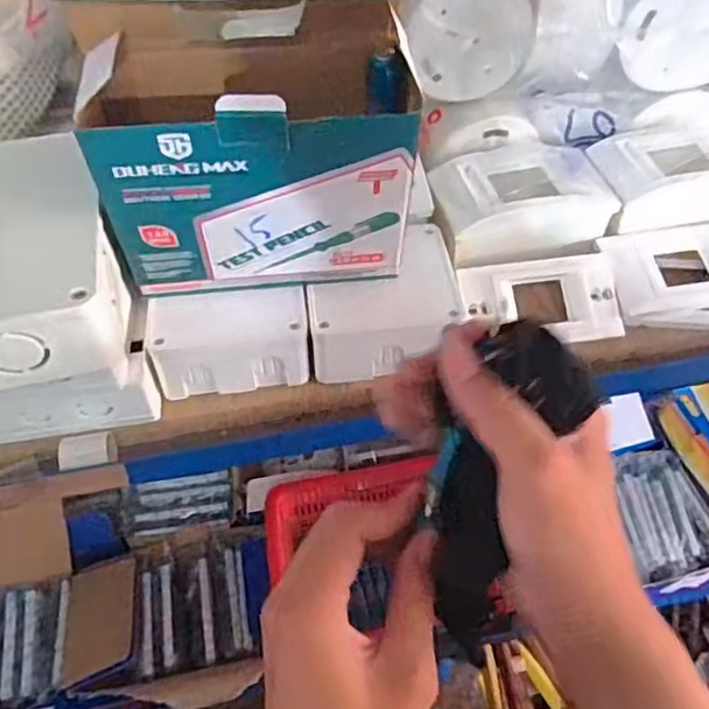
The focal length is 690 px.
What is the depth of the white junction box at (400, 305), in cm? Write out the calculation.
Endpoints: (312, 350), (452, 268)
True size ≈ 11.5 cm
Apparent size = √((452 - 312)² + (350 - 268)²) = 162 px
Depth = focal length · true size / apparent size = 690 · 11.5 / 162 = 49.0 cm
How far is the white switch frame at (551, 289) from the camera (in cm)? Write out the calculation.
Endpoints: (466, 313), (616, 294)
True size ≈ 11.0 cm
Apparent size = √((616 - 466)² + (313 - 294)²) = 151 px
Depth = focal length · true size / apparent size = 690 · 11.0 / 151 = 50.3 cm
